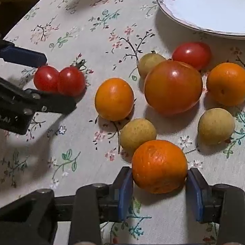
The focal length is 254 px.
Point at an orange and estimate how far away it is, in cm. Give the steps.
Position in the image: (159, 166)
Edges: (132, 166), (187, 166)
Size in the image = 187 - 132 = 55 px
Real size: about 3.1 cm
Depth = focal length * real size / size in the image = 254 * 3.1 / 55 = 14.3 cm
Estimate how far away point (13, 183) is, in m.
0.213
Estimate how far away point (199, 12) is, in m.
0.241
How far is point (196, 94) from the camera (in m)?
0.176
